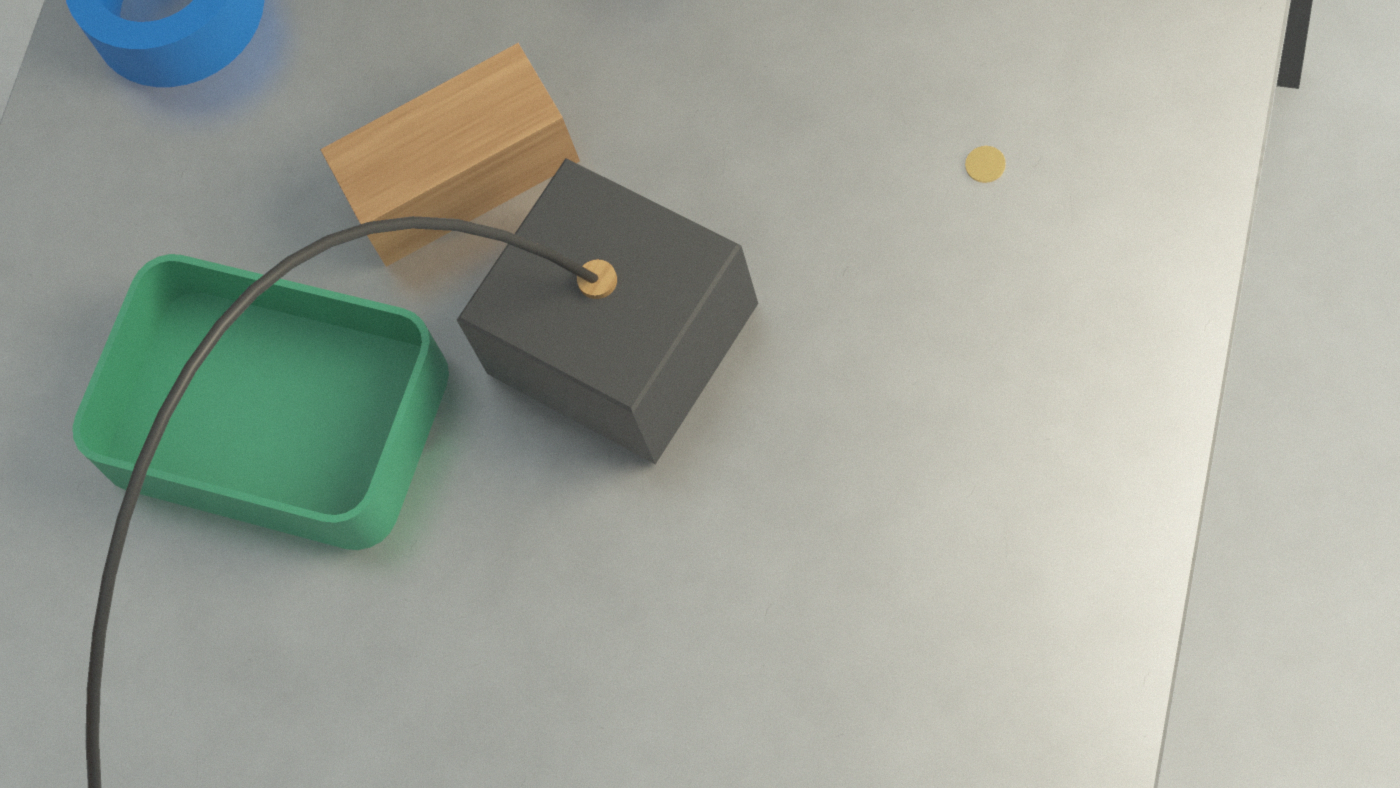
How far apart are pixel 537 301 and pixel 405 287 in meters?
0.139

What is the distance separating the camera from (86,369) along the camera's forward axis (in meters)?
1.523

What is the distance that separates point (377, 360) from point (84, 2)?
0.301m

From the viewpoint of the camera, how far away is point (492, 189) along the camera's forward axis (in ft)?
4.941

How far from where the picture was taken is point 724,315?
4.696ft

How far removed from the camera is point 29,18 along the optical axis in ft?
8.246

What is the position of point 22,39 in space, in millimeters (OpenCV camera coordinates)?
(-670, -350, 2505)

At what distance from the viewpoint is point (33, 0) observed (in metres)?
2.521

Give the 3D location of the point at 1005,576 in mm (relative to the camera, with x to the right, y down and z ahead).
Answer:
(168, 100, 1393)

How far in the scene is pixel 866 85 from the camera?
1521 millimetres

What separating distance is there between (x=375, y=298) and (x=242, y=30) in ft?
0.672

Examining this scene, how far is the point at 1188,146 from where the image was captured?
147.6cm

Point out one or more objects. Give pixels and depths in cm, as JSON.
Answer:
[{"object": "coin", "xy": [985, 164], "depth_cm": 148.7}]

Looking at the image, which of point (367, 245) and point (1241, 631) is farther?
point (1241, 631)

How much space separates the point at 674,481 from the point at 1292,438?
890 millimetres

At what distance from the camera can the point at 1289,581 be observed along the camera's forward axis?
2117mm

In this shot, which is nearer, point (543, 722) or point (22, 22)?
point (543, 722)

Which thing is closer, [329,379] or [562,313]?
[562,313]
